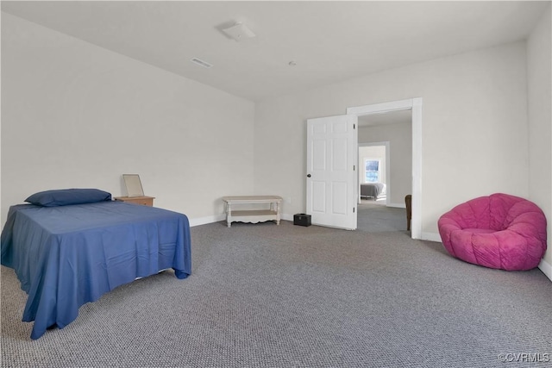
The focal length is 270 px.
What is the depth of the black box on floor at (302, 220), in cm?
493.0
